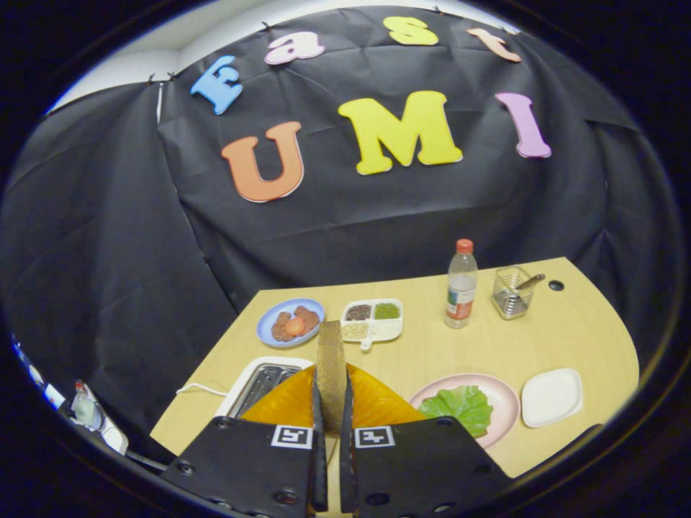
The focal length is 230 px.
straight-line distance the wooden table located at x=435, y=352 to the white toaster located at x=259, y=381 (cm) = 35.0
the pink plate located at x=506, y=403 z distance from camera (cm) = 23.8
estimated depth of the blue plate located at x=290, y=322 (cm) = 58.4
